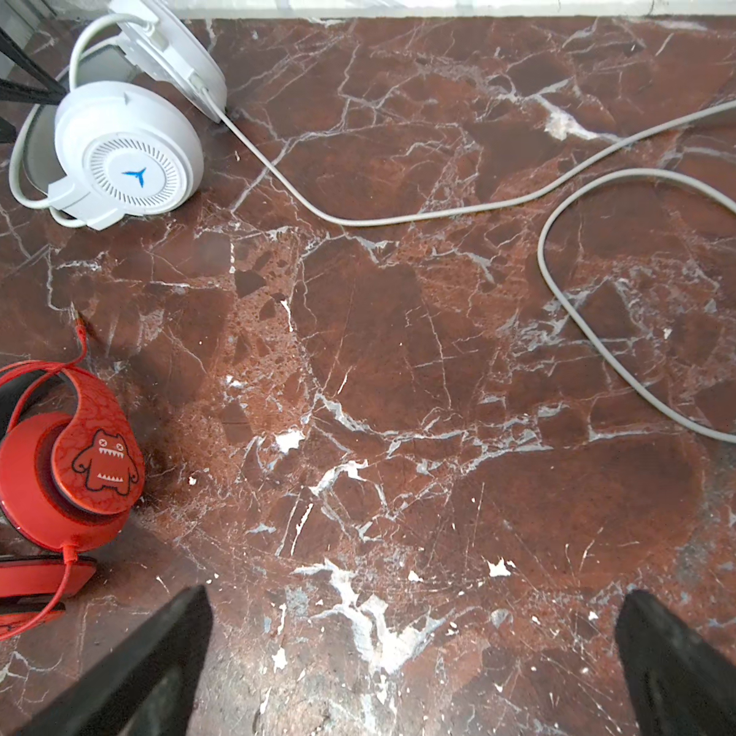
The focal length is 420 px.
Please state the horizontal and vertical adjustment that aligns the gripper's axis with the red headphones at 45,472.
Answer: 8 in to the left; 3 in down.
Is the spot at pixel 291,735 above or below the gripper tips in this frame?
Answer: Below.
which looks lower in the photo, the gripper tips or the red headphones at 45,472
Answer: The gripper tips.
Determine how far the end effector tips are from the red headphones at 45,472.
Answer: 10 in.
